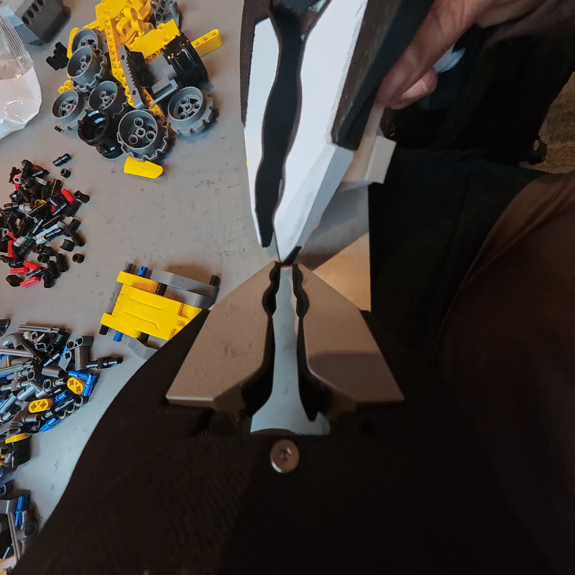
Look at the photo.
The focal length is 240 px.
**Question:** Depth of point (384,87) from the viewer?
**Answer:** 9.6 centimetres

**Question:** Work out how far point (562,145) is from the camera's viewpoint.
**Answer:** 74.7 centimetres

**Question:** What distance is point (262,303) from the camera at?
**Answer:** 9.8 centimetres

**Question:** I want to know how far point (16,325) is from the camera.
**Answer:** 20.1 centimetres

**Question:** How far off is point (499,378) from whoever took this picture?
**Answer:** 13.5 centimetres

**Question:** Give the 3D distance separating point (187,364) and point (16,325).
**Answer:** 23.3 centimetres

**Question:** In this picture, how far from the camera is point (330,25)?
**Answer:** 8.1 centimetres

**Question:** What's the straight distance from point (384,87) over to point (262,303)?
**Answer:** 9.9 centimetres

